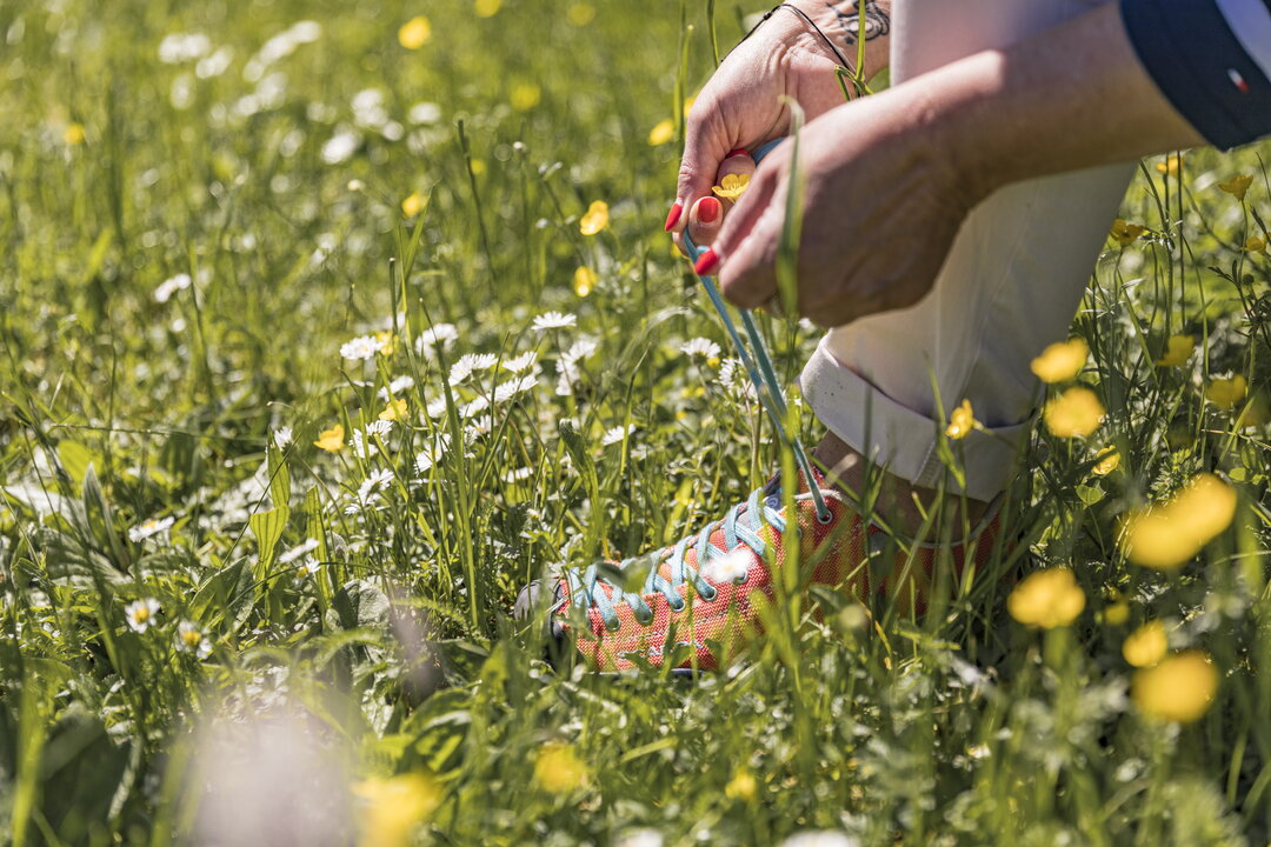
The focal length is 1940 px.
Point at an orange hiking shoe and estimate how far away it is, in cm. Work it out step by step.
Pixel: (730, 581)
Edges: (517, 617), (997, 521)
Size in pixels = √((997 − 517)² + (617 − 521)²) = 490 px
Real size ≈ 26.0 cm
Distance from the camera = focal length × real size ÷ size in pixels = 1940 × 26.0 ÷ 490 = 102.9 cm
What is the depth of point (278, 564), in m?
1.075
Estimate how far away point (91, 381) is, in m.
1.399
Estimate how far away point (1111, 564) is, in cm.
100.1
